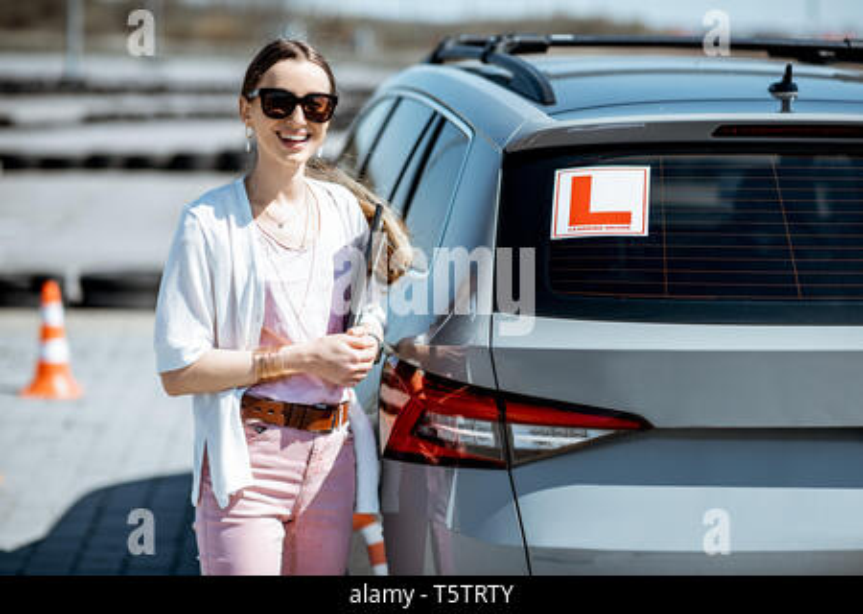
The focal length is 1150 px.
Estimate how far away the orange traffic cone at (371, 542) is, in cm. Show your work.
Opposite edges: (365, 513), (375, 575)
Real size: about 15.2 cm
Size in pixels = sqrt((375 - 365)^2 + (575 - 513)^2) = 63 px
Distance from the camera = focal length * real size / size in pixels = 1150 * 15.2 / 63 = 277.5 cm
